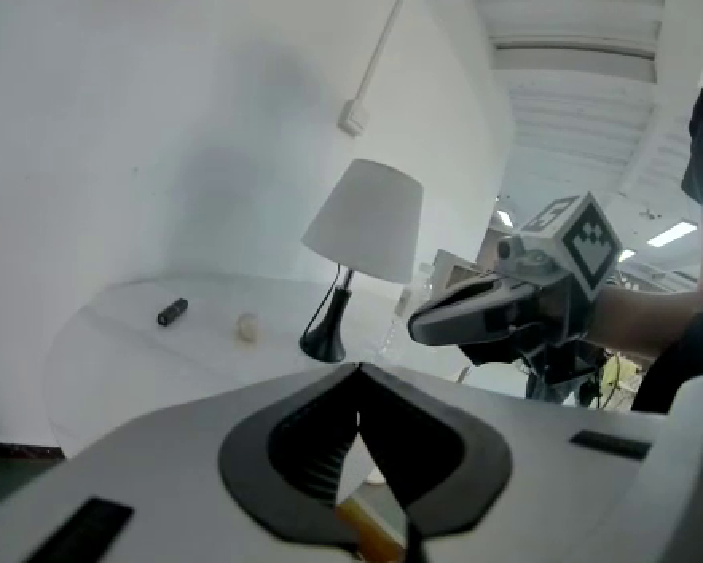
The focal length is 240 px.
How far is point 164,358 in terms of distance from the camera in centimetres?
30.0

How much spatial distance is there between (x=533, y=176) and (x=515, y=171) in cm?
27.3

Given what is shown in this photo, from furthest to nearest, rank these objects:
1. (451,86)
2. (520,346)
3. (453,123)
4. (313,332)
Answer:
1. (453,123)
2. (451,86)
3. (313,332)
4. (520,346)

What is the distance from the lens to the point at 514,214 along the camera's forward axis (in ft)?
14.968

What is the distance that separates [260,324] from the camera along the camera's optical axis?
1.634 ft

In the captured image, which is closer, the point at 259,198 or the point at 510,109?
the point at 259,198

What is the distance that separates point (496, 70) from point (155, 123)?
2.079 metres

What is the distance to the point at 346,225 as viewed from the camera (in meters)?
0.357

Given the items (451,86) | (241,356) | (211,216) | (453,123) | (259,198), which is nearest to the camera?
(241,356)

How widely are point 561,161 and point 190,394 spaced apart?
371.0 centimetres

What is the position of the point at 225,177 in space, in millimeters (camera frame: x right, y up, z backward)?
(-324, 256, -537)

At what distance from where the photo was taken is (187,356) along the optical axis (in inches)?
12.80

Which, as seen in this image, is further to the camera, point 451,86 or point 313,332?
point 451,86

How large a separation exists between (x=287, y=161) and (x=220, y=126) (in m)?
0.210

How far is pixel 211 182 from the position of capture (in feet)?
1.701

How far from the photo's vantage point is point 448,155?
3.934 ft

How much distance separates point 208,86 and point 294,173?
12.93 inches

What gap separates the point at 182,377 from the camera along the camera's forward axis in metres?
0.287

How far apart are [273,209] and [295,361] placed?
445 mm

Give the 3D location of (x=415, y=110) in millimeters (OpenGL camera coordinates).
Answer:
(281, 744, -875)

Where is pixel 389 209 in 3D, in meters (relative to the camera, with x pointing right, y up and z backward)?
(0.059, 0.110, -0.355)

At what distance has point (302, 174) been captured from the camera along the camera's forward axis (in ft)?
2.225

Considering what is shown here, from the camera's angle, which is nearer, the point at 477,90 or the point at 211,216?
the point at 211,216
